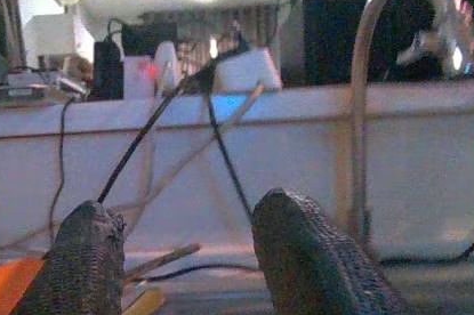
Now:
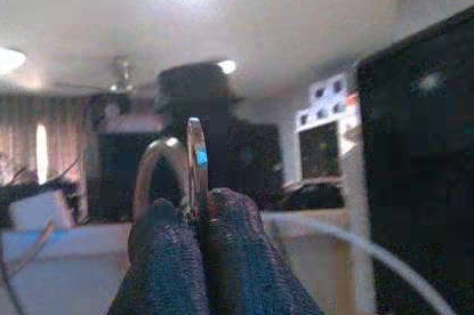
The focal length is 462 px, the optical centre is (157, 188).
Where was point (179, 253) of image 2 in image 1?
on the gripper
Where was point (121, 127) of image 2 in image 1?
out of view
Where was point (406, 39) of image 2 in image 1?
out of view
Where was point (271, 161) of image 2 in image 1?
out of view
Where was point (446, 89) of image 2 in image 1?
out of view
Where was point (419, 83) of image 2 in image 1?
out of view
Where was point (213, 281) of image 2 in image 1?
on the gripper
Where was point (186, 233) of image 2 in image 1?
on the gripper
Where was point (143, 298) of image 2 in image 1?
on the gripper
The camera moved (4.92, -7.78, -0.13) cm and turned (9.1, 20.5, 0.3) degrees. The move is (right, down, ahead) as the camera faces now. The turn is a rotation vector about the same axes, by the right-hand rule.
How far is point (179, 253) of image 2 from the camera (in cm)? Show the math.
Same point in image 1: it moves with the camera, so can't triangulate
Depth ≈ 7.2 cm
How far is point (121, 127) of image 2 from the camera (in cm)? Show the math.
Same point in image 1: out of view, so can't triangulate
Depth ≈ 74.1 cm
